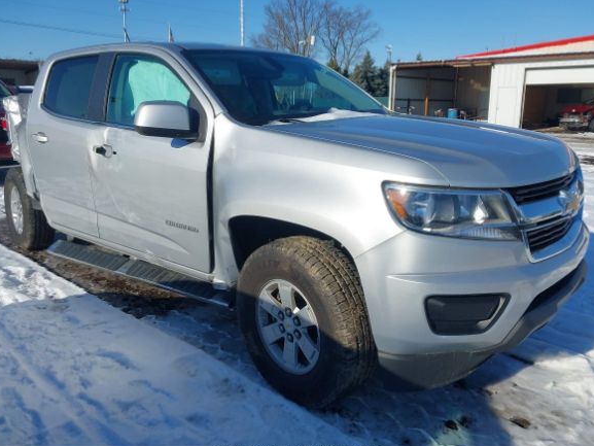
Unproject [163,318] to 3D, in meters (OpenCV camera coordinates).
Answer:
(-0.95, 0.68, 3.74)

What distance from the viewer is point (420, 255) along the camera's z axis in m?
2.13

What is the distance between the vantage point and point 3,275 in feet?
14.8

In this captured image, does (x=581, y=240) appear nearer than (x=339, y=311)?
No

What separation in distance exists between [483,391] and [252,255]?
4.77 feet

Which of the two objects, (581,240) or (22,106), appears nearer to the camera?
(581,240)

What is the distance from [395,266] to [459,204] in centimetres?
37

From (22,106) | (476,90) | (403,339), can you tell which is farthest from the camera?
(476,90)

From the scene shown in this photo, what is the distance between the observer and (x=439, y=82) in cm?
3361

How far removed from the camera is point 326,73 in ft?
13.3

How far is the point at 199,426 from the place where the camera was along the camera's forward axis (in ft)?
8.30

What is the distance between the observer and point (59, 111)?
13.7 ft

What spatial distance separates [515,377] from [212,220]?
1933 mm

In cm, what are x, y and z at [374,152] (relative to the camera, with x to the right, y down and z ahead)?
(34, -31, 228)

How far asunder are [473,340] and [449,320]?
0.15m

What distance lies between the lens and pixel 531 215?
2.31 metres

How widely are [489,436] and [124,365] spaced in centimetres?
200

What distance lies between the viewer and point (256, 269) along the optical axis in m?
2.68

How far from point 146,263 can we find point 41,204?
135cm

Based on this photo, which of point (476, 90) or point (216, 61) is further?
point (476, 90)

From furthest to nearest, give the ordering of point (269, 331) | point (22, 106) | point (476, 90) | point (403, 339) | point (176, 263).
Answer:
1. point (476, 90)
2. point (22, 106)
3. point (176, 263)
4. point (269, 331)
5. point (403, 339)

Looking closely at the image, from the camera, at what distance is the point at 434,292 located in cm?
214

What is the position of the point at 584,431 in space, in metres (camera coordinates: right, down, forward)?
(1.38, 1.00, 2.52)
